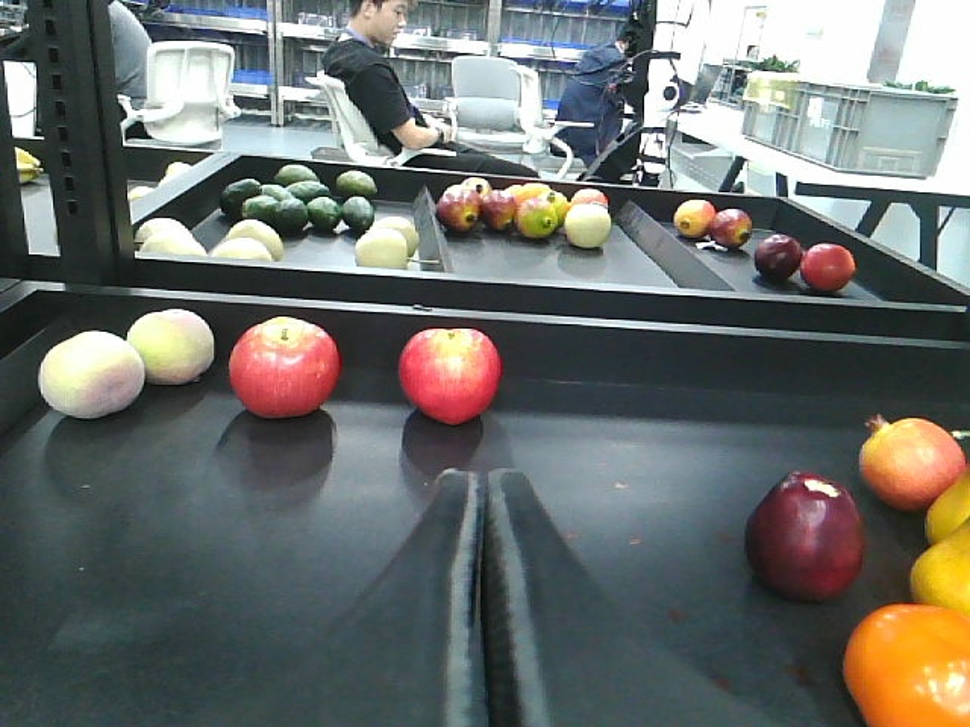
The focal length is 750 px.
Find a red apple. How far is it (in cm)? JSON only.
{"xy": [284, 362], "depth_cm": 67.7}
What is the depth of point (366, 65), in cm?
258.6
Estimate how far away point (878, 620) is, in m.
0.443
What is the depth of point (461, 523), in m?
0.096
